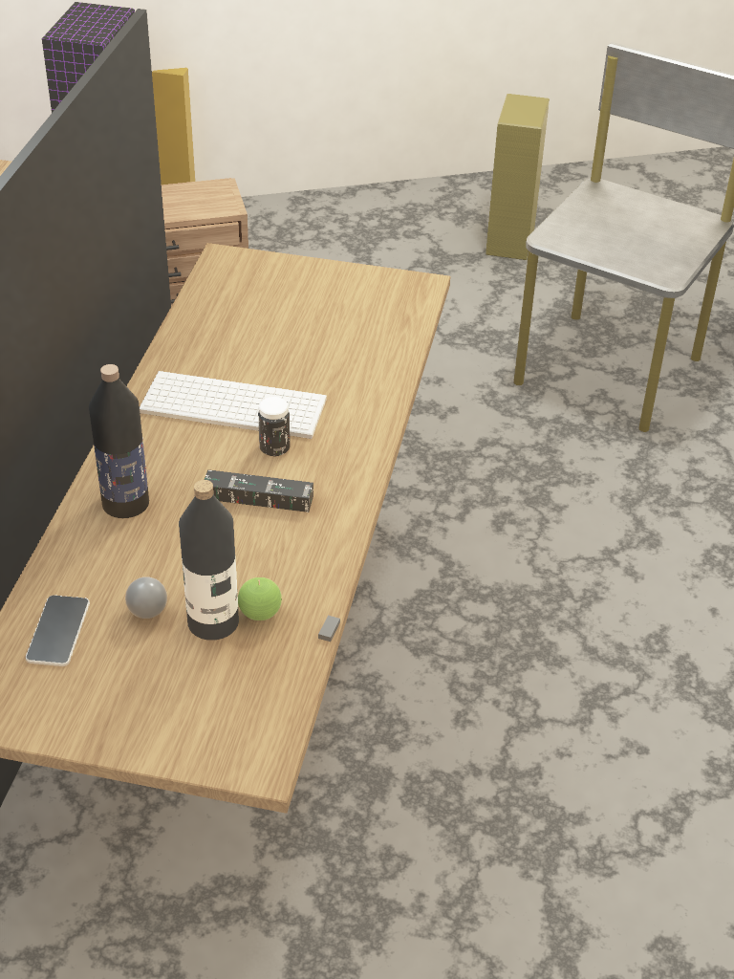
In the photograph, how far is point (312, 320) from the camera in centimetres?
313.2

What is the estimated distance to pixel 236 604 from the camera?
2.413 m

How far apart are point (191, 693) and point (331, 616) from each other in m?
0.281

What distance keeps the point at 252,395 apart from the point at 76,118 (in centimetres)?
63.5

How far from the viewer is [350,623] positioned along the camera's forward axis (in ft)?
10.856

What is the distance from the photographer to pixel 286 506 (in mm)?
2665

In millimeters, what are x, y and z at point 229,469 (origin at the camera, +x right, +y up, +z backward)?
(-265, 38, -2753)

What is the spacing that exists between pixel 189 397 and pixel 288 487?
36.0 centimetres

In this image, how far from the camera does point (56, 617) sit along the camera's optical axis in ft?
8.018

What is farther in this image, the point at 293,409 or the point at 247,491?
the point at 293,409

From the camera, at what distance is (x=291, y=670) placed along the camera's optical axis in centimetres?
237.6

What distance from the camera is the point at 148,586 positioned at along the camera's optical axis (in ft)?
7.929

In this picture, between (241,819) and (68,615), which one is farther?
(241,819)

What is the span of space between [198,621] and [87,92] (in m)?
1.089

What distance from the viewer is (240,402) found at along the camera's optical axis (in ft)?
9.455

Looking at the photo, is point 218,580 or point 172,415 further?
point 172,415

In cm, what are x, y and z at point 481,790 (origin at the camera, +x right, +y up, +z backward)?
(23.7, -62.5, -296.6)

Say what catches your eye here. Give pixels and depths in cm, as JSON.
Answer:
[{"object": "box", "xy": [261, 490], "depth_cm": 265.5}, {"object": "block", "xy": [329, 628], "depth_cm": 243.4}]
